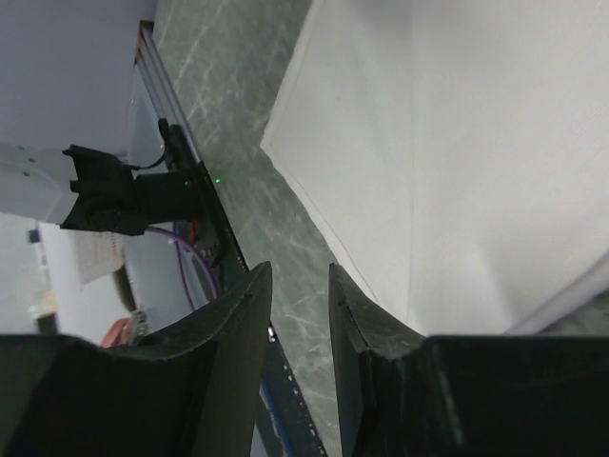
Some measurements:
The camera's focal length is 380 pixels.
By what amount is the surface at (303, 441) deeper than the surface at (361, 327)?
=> Approx. 27.7 cm.
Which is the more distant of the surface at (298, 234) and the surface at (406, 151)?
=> The surface at (298, 234).
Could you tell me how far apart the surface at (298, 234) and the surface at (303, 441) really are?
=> Approx. 20.5 cm.
